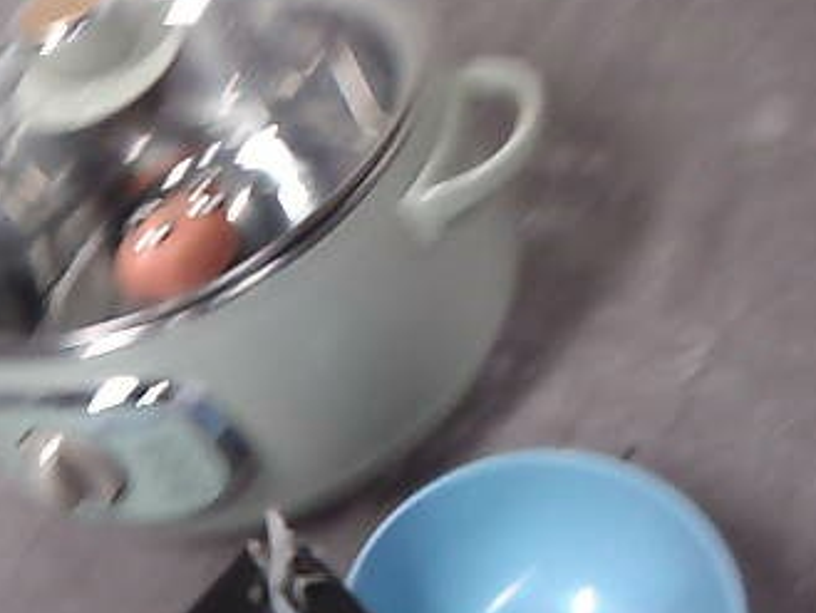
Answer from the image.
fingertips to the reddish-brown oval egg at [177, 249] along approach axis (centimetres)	33.9
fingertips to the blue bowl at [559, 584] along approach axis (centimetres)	21.1
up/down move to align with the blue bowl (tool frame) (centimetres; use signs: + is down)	+13.8
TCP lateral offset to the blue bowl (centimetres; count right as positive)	+9.6
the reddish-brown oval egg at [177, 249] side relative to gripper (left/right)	left
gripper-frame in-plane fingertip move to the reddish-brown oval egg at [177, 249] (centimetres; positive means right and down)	[-4.1, +5.5]
